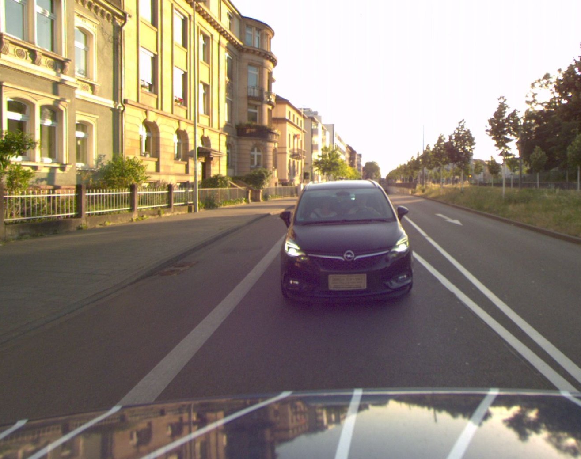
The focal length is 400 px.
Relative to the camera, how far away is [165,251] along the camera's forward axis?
1043 centimetres

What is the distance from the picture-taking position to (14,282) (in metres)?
7.76

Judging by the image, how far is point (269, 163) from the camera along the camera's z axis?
38156 millimetres

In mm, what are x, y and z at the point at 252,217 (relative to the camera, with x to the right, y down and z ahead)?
(-1569, -620, 19079)

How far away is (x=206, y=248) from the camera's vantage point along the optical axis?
11.2 meters

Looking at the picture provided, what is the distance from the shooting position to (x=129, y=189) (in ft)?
53.7

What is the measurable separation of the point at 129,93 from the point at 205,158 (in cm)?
964

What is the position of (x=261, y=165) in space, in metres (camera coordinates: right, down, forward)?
(-2.38, -5.96, 37.66)

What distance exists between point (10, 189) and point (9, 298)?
22.4 feet

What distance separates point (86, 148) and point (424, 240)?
50.5ft

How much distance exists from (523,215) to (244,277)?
11.3 metres

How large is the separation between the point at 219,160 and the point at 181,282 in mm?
25679

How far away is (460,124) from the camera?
29.7m

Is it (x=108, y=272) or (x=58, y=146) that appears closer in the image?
(x=108, y=272)

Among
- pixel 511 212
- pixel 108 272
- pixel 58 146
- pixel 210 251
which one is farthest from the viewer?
pixel 58 146

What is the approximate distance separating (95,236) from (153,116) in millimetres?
12520

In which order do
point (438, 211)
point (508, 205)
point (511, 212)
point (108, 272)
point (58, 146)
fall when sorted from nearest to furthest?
point (108, 272) → point (511, 212) → point (58, 146) → point (508, 205) → point (438, 211)

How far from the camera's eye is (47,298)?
686 centimetres

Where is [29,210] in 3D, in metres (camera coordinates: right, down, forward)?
(-7.17, -0.64, 12.85)

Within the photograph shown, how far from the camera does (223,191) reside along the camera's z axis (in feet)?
83.6

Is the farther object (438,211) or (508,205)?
(438,211)

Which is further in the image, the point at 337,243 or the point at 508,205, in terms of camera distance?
the point at 508,205

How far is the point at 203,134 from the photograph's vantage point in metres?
29.6
